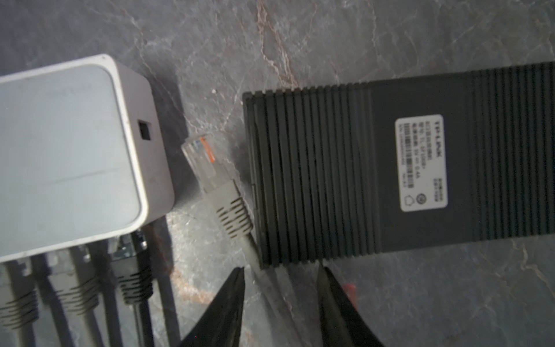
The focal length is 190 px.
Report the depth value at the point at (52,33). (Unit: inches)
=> 3.9 inches or so.
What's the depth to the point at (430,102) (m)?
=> 0.079 meters.
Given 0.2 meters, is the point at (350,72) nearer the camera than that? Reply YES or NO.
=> YES
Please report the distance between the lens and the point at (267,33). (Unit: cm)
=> Its depth is about 10.2 centimeters.
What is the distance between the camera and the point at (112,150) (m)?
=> Estimated at 0.080 meters.
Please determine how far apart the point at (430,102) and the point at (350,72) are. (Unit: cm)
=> ~4.1 centimeters
